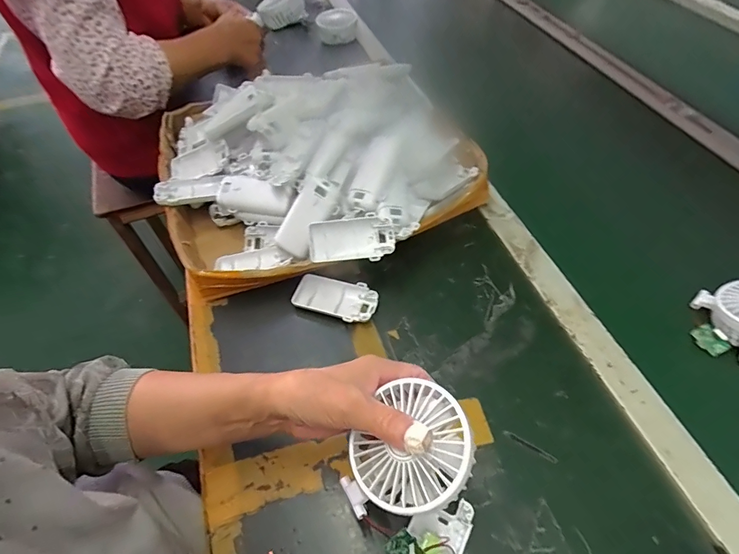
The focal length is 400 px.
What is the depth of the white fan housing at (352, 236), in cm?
46.3
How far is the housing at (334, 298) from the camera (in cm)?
47.9
